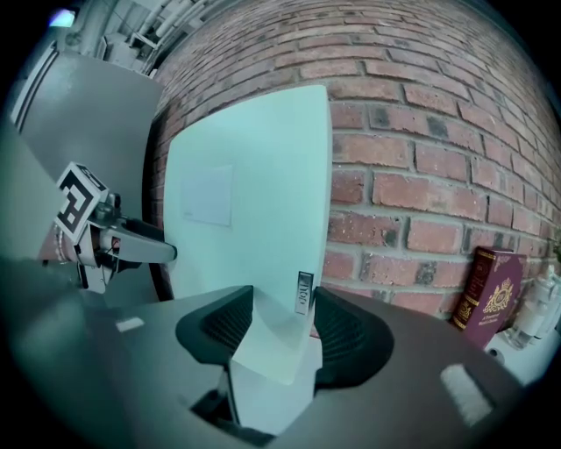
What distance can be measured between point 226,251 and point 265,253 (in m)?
0.038

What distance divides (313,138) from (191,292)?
0.662 ft

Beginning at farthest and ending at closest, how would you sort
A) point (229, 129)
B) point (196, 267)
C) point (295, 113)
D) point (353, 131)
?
point (353, 131) → point (196, 267) → point (229, 129) → point (295, 113)

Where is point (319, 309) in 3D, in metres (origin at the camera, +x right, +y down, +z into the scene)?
(0.026, 0.062, 0.082)

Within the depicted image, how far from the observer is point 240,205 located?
4.00 inches

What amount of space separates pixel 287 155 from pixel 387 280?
220 millimetres

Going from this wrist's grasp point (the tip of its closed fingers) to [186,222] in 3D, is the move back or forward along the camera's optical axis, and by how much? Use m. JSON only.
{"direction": "forward", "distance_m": 0.020}

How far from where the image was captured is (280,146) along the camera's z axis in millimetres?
87

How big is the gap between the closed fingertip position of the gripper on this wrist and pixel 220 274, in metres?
0.052

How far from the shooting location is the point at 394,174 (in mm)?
146

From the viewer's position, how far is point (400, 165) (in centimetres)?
14.1

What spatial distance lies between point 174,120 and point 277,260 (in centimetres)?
61.5

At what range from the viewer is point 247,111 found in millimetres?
94

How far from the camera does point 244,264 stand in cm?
10.4

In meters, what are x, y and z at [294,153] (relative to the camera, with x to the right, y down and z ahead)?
(0.009, -0.047, 0.085)

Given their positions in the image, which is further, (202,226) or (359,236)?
(359,236)

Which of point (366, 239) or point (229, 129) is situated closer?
point (229, 129)

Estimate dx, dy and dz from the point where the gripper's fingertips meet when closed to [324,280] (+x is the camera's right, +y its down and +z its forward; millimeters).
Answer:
(76, 42, 93)

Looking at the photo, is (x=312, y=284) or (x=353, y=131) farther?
(x=353, y=131)

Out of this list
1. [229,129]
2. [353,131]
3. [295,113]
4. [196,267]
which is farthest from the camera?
[353,131]

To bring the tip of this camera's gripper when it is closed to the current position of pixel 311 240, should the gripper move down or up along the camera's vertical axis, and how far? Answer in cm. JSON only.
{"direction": "up", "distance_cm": 4.1}

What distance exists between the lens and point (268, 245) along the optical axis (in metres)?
0.096

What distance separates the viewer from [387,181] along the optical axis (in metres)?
0.151

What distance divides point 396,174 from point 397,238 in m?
0.090

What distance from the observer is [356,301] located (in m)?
0.064

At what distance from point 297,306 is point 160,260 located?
6.97 inches

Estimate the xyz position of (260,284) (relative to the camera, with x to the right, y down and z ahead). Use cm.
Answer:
(-1.7, 5.0, 9.9)
